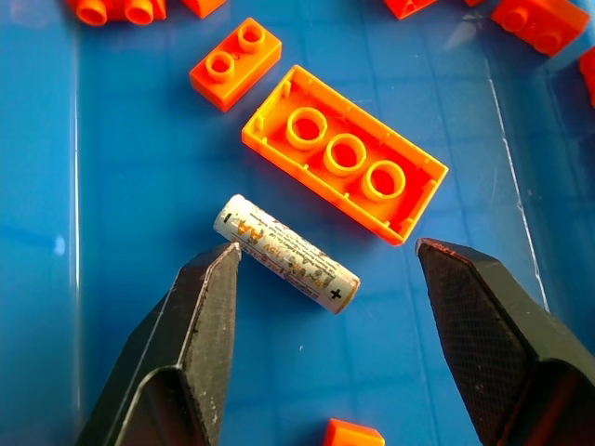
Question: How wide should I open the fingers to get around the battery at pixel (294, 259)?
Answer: Roughly 1.4 cm.

